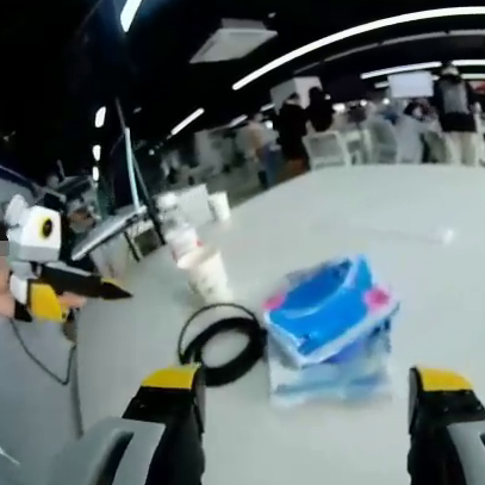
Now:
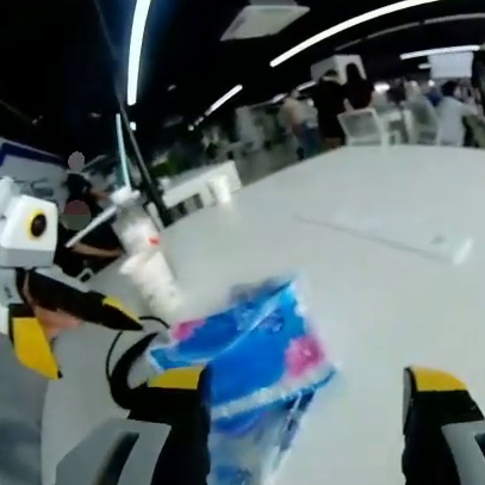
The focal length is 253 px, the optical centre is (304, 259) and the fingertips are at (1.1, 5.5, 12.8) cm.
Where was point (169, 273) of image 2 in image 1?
[224, 269]
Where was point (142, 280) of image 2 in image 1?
[201, 274]
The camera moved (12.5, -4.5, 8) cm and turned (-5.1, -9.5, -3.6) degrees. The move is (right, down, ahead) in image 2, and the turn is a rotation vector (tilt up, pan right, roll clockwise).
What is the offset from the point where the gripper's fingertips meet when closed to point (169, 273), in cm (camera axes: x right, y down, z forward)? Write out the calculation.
Match in image 1: (224, 269)
Lens distortion: too large to triangulate
Depth ≈ 30.9 cm
Right of the camera ≈ -18.3 cm
Down from the camera ≈ 1.9 cm
Offset = (right, down, depth) - fingertips = (-18.3, 1.9, 30.9) - (1.1, 5.5, 12.8) = (-19.4, -3.6, 18.1) cm
Is that point where the fingertips would close? no
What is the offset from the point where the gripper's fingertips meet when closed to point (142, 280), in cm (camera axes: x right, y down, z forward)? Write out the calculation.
Match in image 1: (201, 274)
Lens distortion: too large to triangulate
Depth ≈ 26.8 cm
Right of the camera ≈ -20.2 cm
Down from the camera ≈ 2.6 cm
Offset = (right, down, depth) - fingertips = (-20.2, 2.6, 26.8) - (1.1, 5.5, 12.8) = (-21.3, -2.9, 14.0) cm
Is that point where the fingertips would close? no
